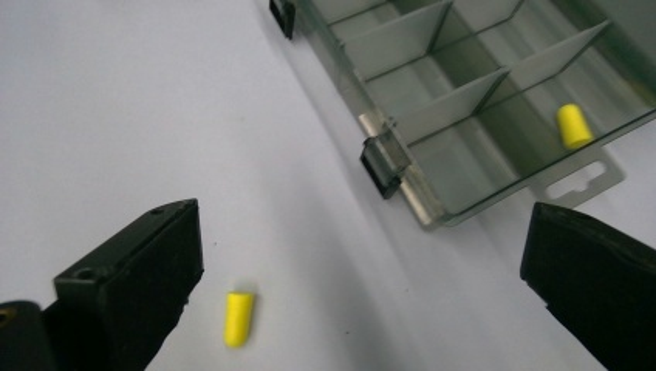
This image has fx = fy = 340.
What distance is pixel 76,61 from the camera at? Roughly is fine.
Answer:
8 inches
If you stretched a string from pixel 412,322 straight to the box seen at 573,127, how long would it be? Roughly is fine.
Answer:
5 inches
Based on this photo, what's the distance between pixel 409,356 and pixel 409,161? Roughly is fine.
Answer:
4 inches
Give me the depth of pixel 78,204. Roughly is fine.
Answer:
7 inches
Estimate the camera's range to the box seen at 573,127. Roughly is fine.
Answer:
7 inches
